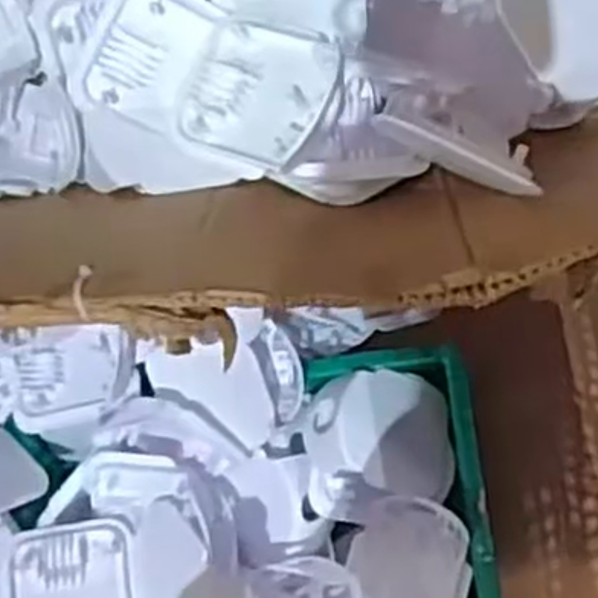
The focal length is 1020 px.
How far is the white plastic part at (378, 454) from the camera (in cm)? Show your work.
Edge pixels: (303, 444), (452, 444)
Real size ≈ 11.0 cm
Size in pixels = 452 - 303 = 149 px
Distance = focal length * real size / size in pixels = 1020 * 11.0 / 149 = 75.3 cm
